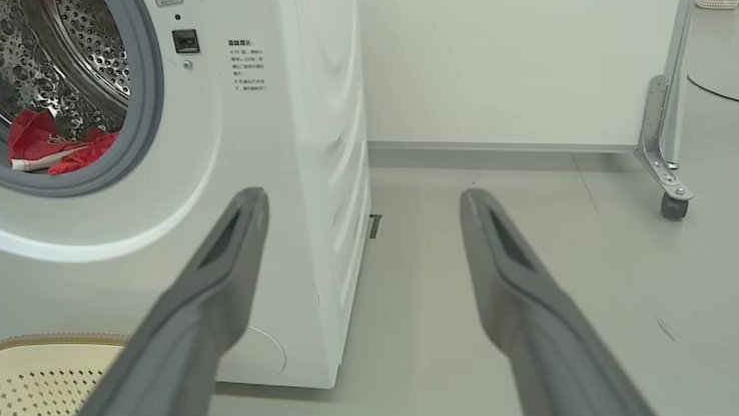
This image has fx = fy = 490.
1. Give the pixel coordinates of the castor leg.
<672, 186>
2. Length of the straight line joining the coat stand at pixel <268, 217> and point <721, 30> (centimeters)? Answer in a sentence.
I can't find the coat stand in this picture.
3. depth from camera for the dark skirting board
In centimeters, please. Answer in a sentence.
There isn't a dark skirting board in this view.
